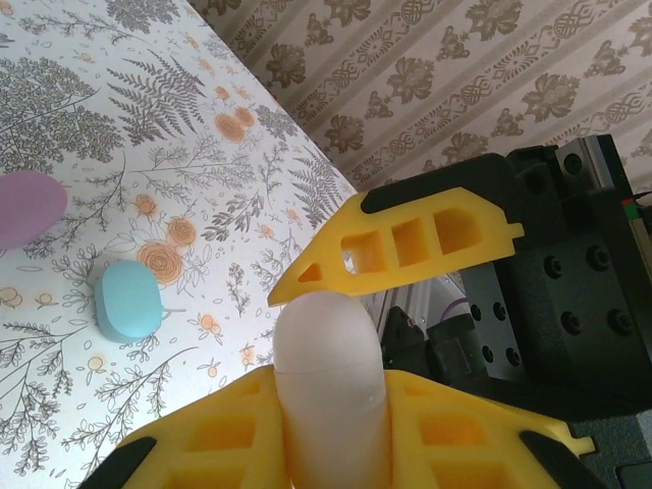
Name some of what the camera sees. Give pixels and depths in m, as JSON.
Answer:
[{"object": "pink case", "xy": [26, 208], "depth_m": 0.258}, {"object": "teal case", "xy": [128, 299], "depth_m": 0.281}, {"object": "white egg-shaped charging case", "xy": [329, 357], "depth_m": 0.071}, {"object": "floral table", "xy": [204, 153], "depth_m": 0.435}]

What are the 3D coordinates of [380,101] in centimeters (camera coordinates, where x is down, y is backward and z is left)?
(-22.2, -61.2, -7.9)

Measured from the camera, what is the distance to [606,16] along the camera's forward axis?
485 mm

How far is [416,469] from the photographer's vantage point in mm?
57

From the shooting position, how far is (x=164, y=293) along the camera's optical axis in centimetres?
32.9

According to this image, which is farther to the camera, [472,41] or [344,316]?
[472,41]

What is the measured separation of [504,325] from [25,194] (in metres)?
0.297

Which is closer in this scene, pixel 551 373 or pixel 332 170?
pixel 551 373

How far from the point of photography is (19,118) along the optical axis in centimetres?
30.7

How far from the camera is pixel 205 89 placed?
48.5cm

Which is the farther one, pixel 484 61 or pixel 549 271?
pixel 484 61

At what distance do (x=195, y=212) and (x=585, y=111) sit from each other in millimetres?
537

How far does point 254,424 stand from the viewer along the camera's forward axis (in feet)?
0.223

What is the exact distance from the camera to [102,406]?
26.1 cm

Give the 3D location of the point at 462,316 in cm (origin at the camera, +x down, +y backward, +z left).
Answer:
(7.4, -41.5, -13.9)

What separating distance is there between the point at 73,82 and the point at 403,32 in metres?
0.415

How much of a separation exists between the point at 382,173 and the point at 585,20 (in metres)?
0.338

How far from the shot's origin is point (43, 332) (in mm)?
256
